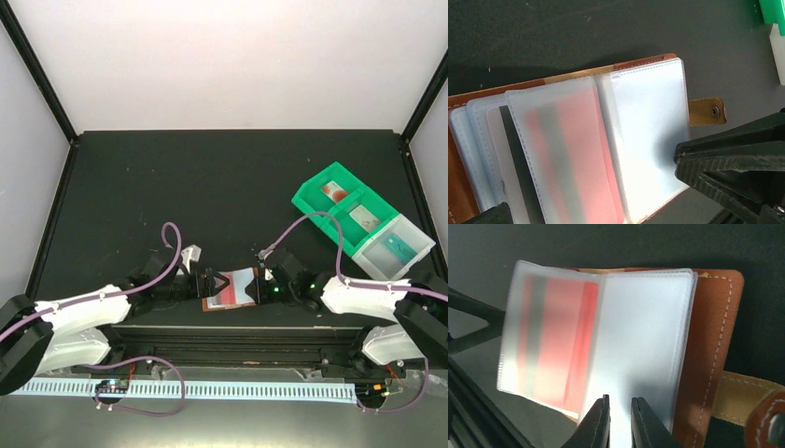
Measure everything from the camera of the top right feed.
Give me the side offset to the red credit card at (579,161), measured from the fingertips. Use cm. From here, 2.7 centimetres to the left.
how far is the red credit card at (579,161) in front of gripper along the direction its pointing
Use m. 0.035 metres more.
